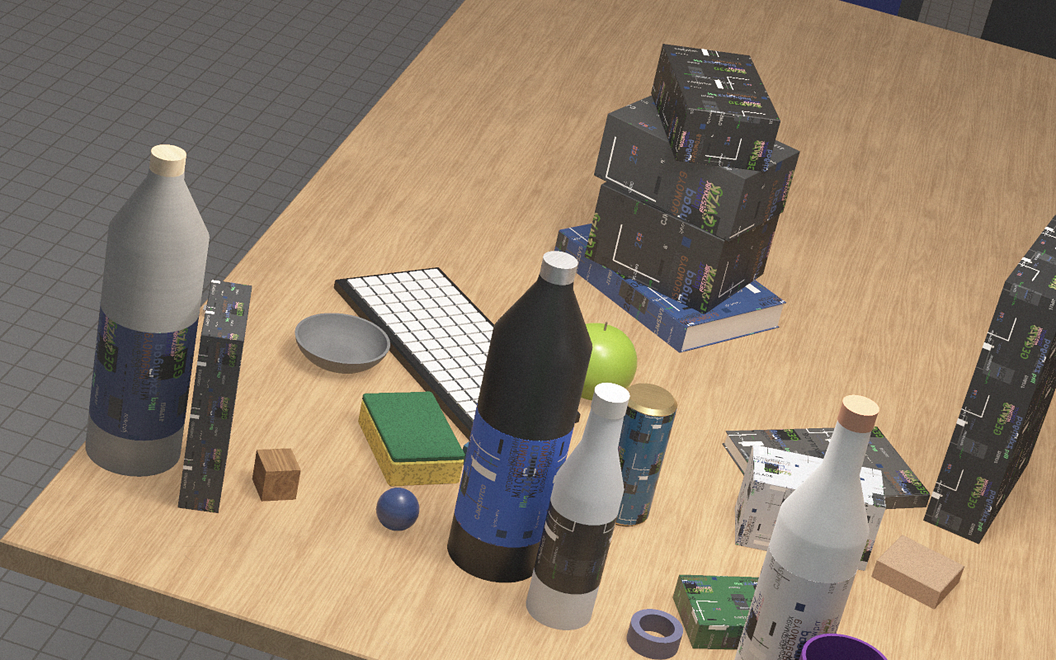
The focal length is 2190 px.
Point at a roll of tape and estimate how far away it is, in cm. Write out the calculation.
Position in the image: (652, 643)
Endpoints: (629, 627), (680, 641)
Apparent size = sqrt((680 - 629)^2 + (641 - 627)^2) = 53 px
Physical size ≈ 4.6 cm
Distance from the camera = focal length * physical size / apparent size = 2190 * 4.6 / 53 = 190.1 cm
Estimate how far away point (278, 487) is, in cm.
200.7
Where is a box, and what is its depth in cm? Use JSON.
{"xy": [714, 608], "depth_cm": 195.2}
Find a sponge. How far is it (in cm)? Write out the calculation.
Position in the image: (411, 438)
Endpoints: (367, 439), (455, 437)
Apparent size = sqrt((455 - 367)^2 + (439 - 437)^2) = 88 px
Physical size ≈ 8.5 cm
Distance from the camera = focal length * physical size / apparent size = 2190 * 8.5 / 88 = 211.5 cm
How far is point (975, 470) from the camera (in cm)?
214.6
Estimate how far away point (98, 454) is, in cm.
200.3
